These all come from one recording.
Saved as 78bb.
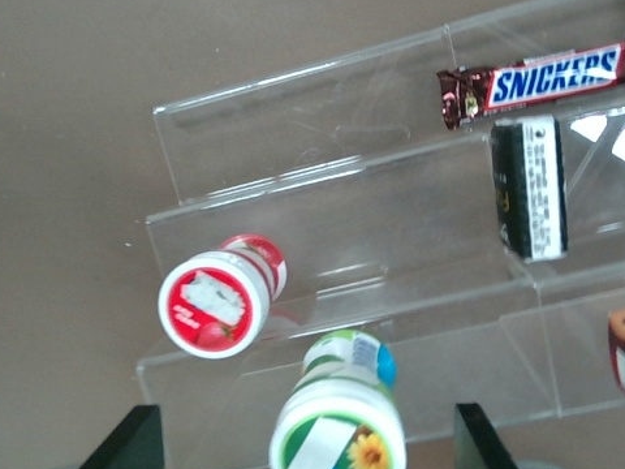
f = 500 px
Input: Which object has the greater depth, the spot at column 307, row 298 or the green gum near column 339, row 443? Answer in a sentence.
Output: The spot at column 307, row 298 lies farther out.
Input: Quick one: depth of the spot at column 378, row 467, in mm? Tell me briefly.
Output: 195 millimeters or so.
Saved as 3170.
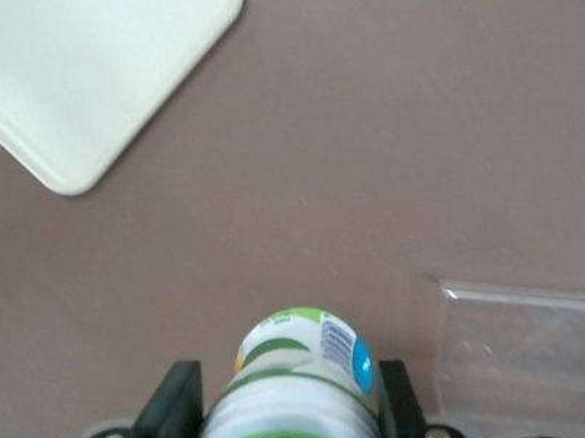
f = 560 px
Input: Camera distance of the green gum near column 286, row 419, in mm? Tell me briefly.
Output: About 136 millimeters.
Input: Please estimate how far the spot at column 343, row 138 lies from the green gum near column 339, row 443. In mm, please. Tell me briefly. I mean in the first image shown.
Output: Around 265 millimeters, point to point.
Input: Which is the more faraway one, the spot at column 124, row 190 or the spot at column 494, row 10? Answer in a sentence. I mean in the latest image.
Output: That would be the spot at column 124, row 190.
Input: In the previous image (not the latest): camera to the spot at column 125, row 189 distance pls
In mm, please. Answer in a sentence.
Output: I'd estimate 439 millimeters.
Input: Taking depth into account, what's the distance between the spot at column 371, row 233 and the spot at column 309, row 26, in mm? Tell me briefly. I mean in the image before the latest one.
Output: 172 millimeters or so.
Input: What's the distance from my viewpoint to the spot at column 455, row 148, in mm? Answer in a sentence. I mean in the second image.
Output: That's 489 millimeters.
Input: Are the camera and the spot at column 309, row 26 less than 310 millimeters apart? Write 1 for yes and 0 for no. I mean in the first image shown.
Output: 0
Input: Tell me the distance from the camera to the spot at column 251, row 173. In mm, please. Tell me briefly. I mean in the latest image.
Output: About 518 millimeters from the camera.
